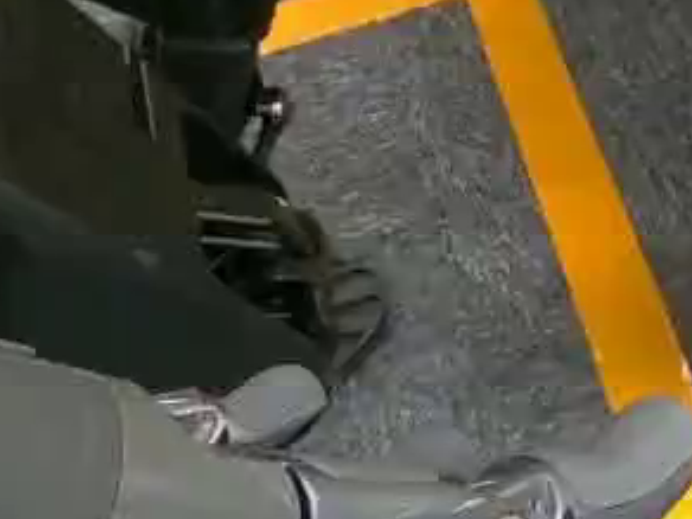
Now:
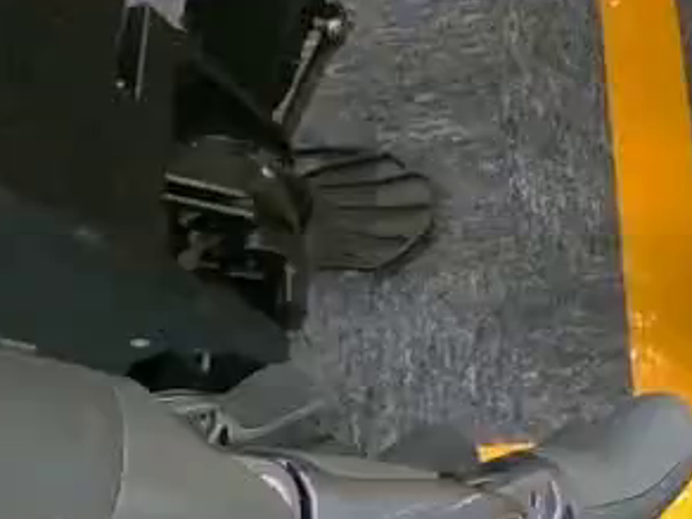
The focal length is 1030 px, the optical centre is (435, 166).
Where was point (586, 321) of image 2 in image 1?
[555, 373]
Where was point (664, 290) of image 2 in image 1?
[622, 325]
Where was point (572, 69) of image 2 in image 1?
[484, 144]
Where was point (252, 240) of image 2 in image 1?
[277, 273]
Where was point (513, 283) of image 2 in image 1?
[477, 353]
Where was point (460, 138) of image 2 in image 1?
[392, 228]
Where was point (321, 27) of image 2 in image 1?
[263, 112]
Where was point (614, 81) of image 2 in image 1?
[527, 146]
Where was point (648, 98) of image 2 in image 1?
[561, 155]
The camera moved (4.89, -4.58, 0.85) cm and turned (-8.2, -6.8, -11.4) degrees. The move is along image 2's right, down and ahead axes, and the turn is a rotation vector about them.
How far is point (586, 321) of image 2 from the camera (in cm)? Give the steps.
In image 1: (555, 373)
Lens distortion: small
Without the rotation = (555, 373) rotated by (8.2, 6.8, 11.4) degrees = (648, 258)
Shift in y = 258 - 321 = -63 px
Pixels from centre = 258 - 166 = 92 px
Depth = (focal length * move down - pixels from centre * move ahead) / shift = (1030 * (-4.58) - 92 * 0.85) / (-63) = (-4717.4 - 78.2) / (-63) = -4795.6 / (-63) = 76.1 cm
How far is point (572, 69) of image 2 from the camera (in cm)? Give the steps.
In image 1: (484, 144)
Lens distortion: small
Without the rotation = (484, 144) rotated by (8.2, 6.8, 11.4) degrees = (627, 17)
Shift in x = 627 - 572 = 55 px
Pixels from centre = 627 - 435 = 192 px
Depth = (focal length * move right - pixels from centre * move ahead) / shift = (1030 * 4.89 - 192 * 0.85) / 55 = (5036.7 - 163.2) / 55 = 4873.5 / 55 = 88.6 cm
